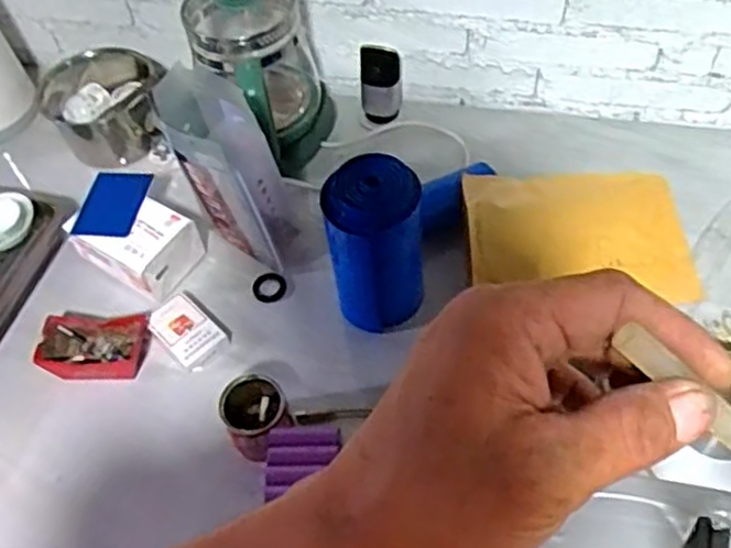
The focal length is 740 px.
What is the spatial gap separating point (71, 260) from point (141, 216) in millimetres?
123

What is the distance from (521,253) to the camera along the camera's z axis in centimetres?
82.7

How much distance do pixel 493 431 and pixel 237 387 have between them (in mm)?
546

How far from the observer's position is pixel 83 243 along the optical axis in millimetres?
863

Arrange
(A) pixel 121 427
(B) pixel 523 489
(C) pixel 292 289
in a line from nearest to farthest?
(B) pixel 523 489, (A) pixel 121 427, (C) pixel 292 289

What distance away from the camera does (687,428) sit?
23.6cm

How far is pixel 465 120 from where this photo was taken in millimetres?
1004

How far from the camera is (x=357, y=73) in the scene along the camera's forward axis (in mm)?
1021

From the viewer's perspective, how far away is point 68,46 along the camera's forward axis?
109.4 centimetres

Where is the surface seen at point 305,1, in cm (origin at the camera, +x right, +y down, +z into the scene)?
(-7.7, -34.8, 94.4)

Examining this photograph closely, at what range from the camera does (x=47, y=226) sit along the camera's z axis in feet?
2.936

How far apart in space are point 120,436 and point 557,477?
0.671 m

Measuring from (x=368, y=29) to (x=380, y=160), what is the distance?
318 mm

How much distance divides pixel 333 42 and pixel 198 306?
1.335ft

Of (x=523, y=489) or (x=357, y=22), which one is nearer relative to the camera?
(x=523, y=489)

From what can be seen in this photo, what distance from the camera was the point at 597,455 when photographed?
22.1 centimetres

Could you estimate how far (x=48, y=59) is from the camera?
111.1cm

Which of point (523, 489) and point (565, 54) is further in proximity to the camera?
point (565, 54)

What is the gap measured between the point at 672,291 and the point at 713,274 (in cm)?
6.1

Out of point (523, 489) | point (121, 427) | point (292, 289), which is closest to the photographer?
point (523, 489)

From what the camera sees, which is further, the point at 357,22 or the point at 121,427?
the point at 357,22

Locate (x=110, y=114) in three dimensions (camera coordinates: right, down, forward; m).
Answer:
(-0.332, -0.207, 0.961)

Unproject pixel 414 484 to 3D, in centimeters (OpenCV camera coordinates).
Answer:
(1.5, 6.4, 22.4)
